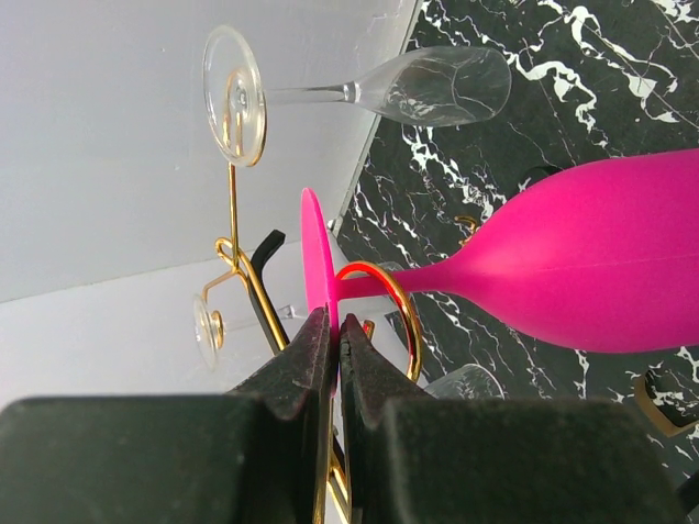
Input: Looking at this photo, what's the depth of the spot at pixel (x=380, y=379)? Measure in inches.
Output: 3.4 inches
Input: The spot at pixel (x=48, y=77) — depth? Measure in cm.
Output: 39.3 centimeters
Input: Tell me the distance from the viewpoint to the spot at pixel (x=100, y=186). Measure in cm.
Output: 49.6 centimeters
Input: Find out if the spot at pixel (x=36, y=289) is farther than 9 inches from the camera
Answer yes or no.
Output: yes
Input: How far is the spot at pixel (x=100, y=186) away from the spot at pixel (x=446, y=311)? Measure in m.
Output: 0.440 meters
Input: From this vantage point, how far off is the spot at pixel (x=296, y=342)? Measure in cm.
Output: 10.9 centimeters
